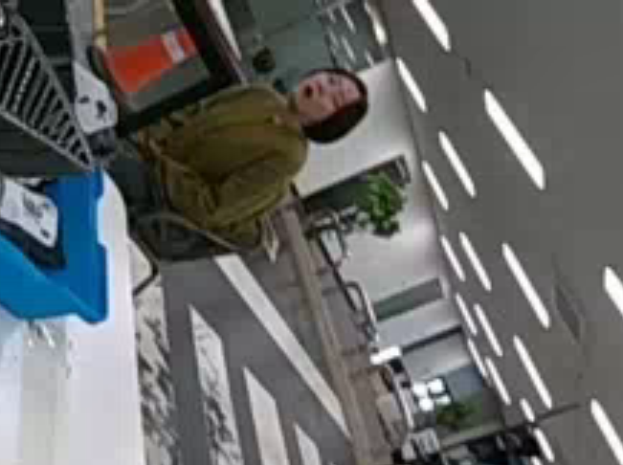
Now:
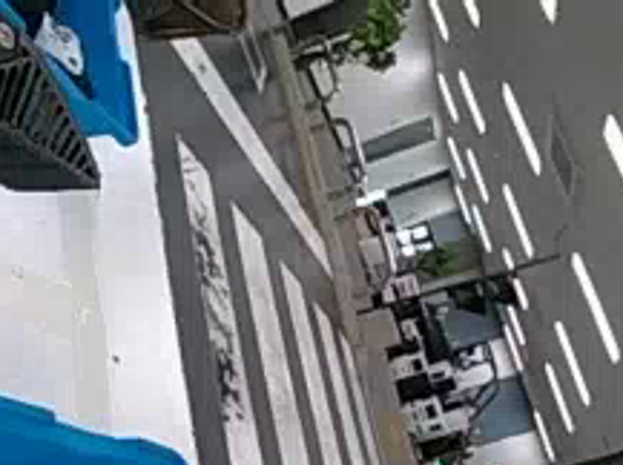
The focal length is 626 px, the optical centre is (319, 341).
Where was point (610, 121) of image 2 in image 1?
[609, 273]
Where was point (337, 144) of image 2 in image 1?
[349, 306]
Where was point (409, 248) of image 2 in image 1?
[426, 402]
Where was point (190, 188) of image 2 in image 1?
[202, 353]
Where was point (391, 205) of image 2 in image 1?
[406, 361]
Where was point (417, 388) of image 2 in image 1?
out of view
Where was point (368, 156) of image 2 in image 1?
[380, 316]
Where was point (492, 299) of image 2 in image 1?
[515, 452]
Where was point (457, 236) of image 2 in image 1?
[474, 389]
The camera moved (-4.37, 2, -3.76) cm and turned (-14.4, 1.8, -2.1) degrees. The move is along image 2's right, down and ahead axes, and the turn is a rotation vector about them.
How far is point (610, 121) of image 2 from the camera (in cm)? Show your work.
Same point in image 1: (609, 273)
Lens distortion: small
With the camera's turn undone = (609, 273) rotated by (14.4, -1.8, 2.1) degrees = (607, 119)
Disparity in x = 607 - 610 = -3 px, too small to triangulate
Depth by eye ~ 456.8 cm
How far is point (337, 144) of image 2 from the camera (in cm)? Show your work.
Same point in image 1: (349, 306)
Lens distortion: small
With the camera's turn undone = (349, 306) rotated by (14.4, -1.8, 2.1) degrees = (334, 143)
Disparity in x = 334 - 337 = -3 px, too small to triangulate
Depth by eye ~ 822.5 cm
